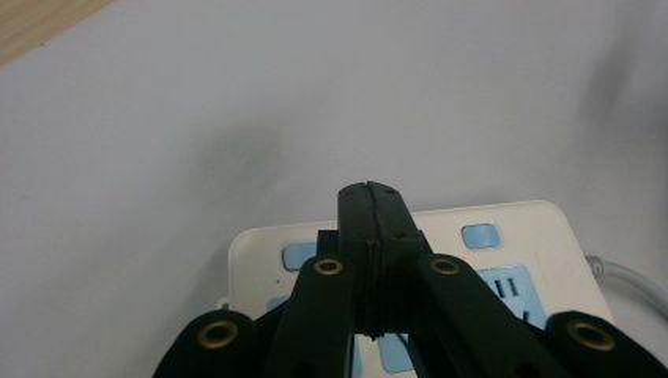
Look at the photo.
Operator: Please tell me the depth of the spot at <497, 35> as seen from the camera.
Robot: 0.275 m
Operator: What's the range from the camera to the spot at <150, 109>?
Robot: 0.208 m
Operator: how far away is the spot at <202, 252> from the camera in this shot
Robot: 0.174 m
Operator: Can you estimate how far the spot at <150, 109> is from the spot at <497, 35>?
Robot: 0.265 m
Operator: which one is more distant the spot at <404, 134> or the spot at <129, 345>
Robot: the spot at <404, 134>
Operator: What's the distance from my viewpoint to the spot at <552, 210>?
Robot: 0.174 m
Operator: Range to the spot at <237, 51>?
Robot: 0.237 m
